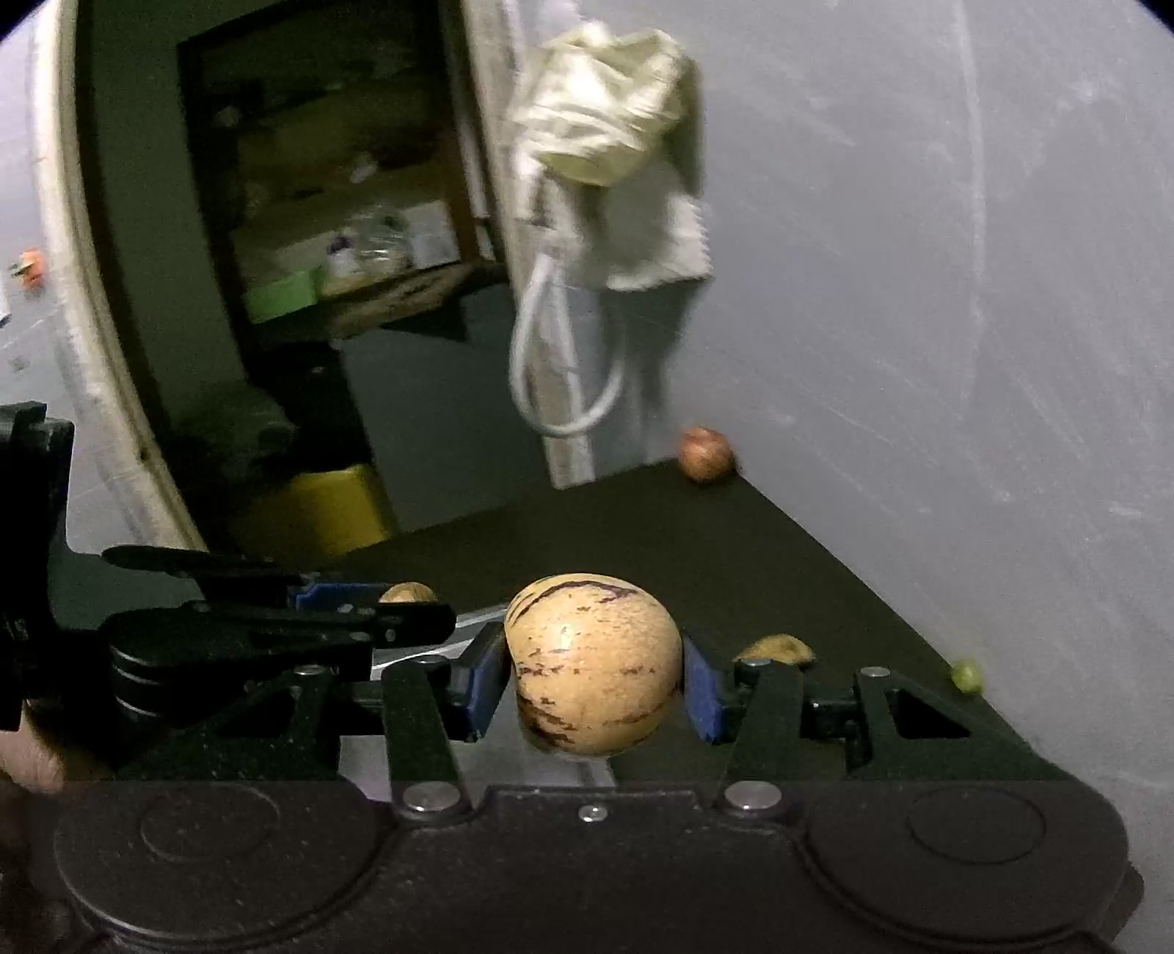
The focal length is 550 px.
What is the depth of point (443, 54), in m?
1.441
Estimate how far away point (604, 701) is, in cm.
11.8
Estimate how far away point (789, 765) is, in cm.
6.2
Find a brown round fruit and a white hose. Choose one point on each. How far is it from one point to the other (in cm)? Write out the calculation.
Brown round fruit: at (593, 643), depth ≈ 12.1 cm
White hose: at (556, 428), depth ≈ 79.6 cm
Offset across the image ≈ 15.6 cm
Depth offset = 79.6 − 12.1 = 67.5 cm
Total distance = √(offset across the image² + depth offset²) = √(15.6² + 67.5²) = 69.3 cm
